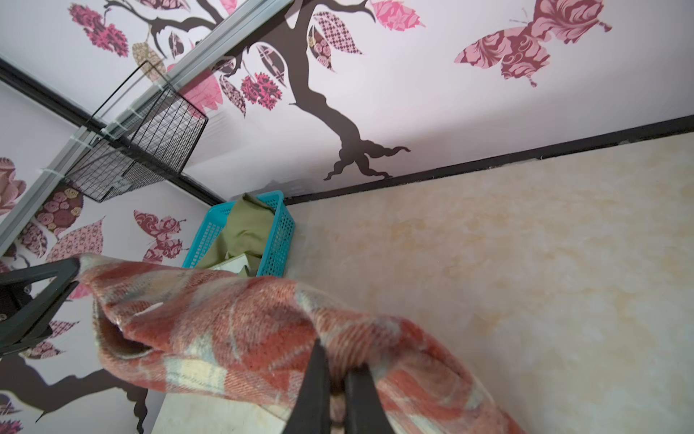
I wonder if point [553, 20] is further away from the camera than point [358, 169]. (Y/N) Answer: N
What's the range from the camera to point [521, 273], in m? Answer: 0.384 m from the camera.
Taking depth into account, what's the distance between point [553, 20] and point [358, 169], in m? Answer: Somewhere around 0.419 m.
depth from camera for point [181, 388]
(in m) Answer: It's about 0.147 m away.
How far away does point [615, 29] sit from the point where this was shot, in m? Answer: The camera is 0.332 m from point [615, 29].
